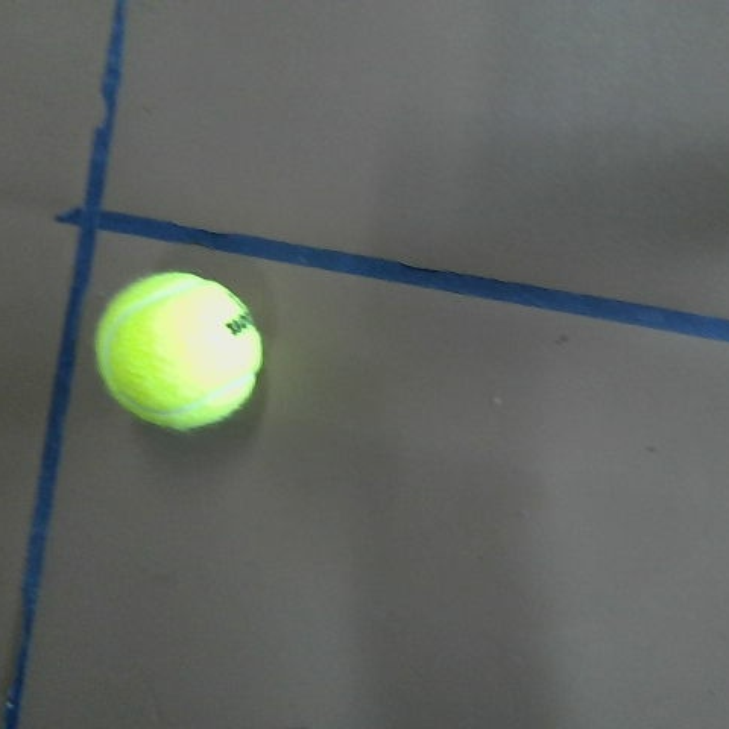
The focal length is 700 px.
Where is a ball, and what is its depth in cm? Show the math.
Location: (179, 345)
Opposite edges: (153, 423), (201, 279)
Size in the image = √((201 − 153)² + (423 − 279)²) = 152 px
Real size ≈ 6.5 cm
Depth = focal length × real size ÷ size in the image = 700 × 6.5 ÷ 152 = 29.9 cm
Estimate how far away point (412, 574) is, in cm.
34.1
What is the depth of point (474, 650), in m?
0.339
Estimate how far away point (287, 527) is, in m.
0.348
